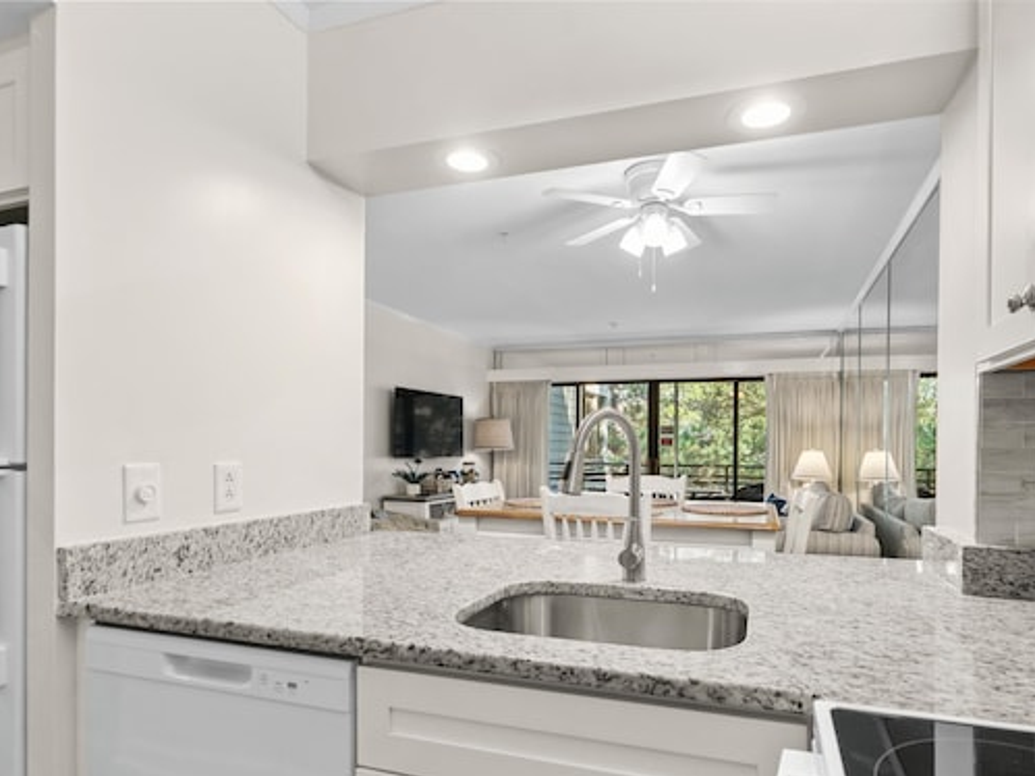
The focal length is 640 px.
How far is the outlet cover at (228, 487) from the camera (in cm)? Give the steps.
Endpoints: (227, 461), (227, 513)
Real span: about 12.3 cm
Span in pixels = 513 - 461 = 52 px
Depth = focal length * real span / span in pixels = 640 * 12.3 / 52 = 151.4 cm
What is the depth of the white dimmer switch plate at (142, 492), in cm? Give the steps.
Endpoints: (142, 462), (143, 522)
Real span: about 12.4 cm
Span in pixels = sqrt((143 - 142)^2 + (522 - 462)^2) = 60 px
Depth = focal length * real span / span in pixels = 640 * 12.4 / 60 = 132.3 cm
